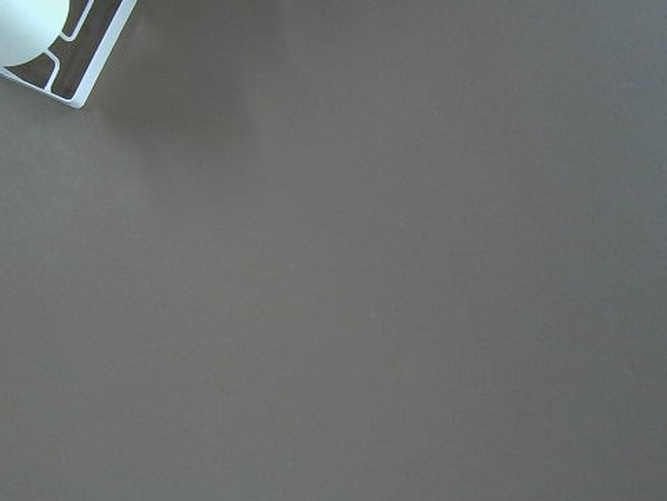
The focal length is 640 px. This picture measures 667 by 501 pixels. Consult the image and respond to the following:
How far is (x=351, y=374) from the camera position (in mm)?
439

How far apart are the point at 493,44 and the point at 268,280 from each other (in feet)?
0.764

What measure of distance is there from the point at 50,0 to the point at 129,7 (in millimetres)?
102

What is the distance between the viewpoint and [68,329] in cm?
47.3

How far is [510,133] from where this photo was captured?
451mm

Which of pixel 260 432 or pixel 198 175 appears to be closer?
pixel 260 432

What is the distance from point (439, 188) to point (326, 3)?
6.58 inches

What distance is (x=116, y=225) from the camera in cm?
48.1

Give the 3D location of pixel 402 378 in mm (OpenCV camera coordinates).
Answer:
(47, 87, 434)

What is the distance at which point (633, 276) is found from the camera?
0.424 meters

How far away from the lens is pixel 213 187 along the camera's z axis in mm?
475

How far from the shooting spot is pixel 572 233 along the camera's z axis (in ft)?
1.425

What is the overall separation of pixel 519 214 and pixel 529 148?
0.155ft

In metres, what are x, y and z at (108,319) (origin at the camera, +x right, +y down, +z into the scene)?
(-0.166, 0.051, 0.470)

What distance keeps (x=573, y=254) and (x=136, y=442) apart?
0.330m

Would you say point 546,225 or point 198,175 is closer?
point 546,225

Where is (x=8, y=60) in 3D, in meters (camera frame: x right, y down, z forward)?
(-0.216, -0.127, 0.427)

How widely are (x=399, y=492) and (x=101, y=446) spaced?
213 mm

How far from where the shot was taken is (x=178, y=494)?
0.442 metres

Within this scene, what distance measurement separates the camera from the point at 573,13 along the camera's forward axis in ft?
1.508

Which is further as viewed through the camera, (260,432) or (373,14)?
(373,14)
